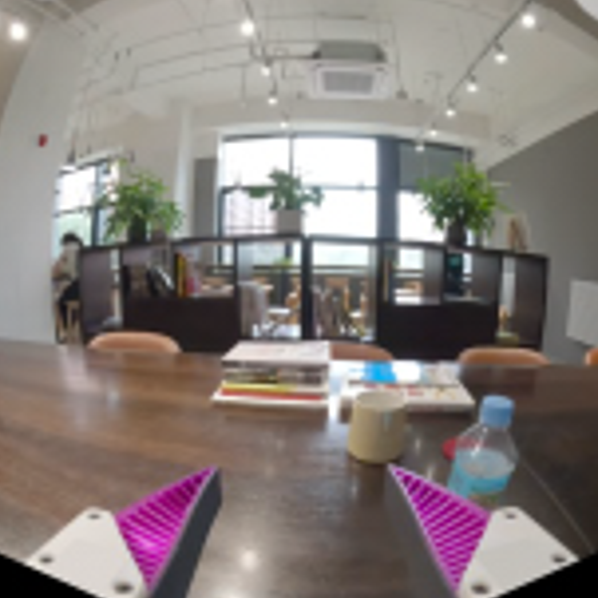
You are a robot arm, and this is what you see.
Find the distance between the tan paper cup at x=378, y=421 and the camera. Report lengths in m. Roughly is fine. ~0.5 m
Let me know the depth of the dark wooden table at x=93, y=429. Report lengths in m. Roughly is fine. ~0.5 m
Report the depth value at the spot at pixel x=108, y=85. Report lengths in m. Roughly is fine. ~4.1 m
